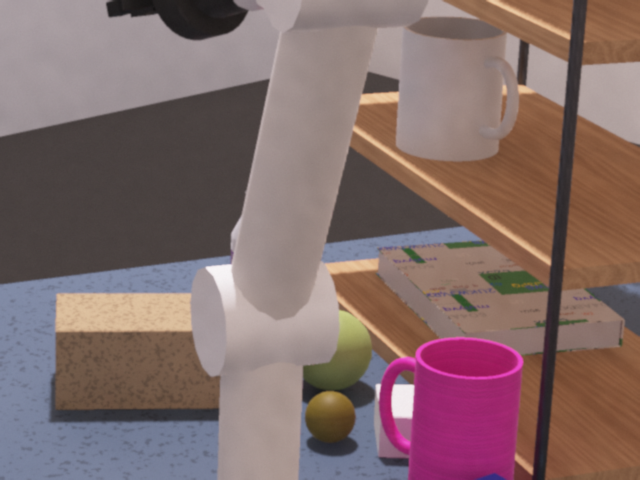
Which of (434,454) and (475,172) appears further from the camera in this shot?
(475,172)

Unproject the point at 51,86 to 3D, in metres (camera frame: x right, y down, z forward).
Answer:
(-0.755, -0.432, 5.498)

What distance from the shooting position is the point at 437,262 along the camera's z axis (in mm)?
1806

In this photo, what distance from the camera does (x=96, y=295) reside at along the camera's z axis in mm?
1616

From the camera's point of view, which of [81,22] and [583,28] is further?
[81,22]

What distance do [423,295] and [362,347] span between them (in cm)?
15.5

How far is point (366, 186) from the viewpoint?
5.119 meters

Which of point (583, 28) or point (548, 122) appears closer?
point (583, 28)

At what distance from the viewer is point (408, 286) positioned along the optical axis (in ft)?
5.803

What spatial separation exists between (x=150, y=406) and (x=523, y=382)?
12.11 inches

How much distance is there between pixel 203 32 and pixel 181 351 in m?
0.305

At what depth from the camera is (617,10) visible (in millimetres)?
1437

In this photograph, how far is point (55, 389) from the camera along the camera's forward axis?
5.100 feet

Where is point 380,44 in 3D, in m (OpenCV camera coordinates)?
(0.193, -0.622, 6.223)

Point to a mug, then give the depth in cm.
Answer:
(458, 409), 137.9 cm

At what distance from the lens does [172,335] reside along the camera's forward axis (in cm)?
155.1

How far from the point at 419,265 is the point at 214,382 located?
0.992ft

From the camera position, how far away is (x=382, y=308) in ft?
5.776
